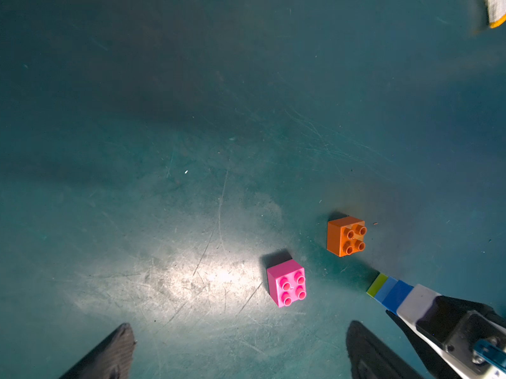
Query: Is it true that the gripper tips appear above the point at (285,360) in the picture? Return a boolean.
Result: true
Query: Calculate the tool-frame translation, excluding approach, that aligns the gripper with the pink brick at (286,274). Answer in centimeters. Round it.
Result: right: 4 centimeters; down: 6 centimeters
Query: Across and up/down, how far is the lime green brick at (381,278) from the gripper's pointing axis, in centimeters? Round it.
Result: right: 18 centimeters; down: 11 centimeters
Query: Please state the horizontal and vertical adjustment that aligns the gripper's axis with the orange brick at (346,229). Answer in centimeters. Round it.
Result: right: 10 centimeters; down: 3 centimeters
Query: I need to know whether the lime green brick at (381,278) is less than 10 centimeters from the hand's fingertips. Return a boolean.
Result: false
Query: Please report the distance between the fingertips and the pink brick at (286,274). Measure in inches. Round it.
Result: 4 inches
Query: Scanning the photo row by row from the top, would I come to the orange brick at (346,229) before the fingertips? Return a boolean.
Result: true
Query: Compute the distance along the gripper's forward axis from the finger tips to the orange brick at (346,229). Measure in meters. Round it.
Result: 0.11 meters
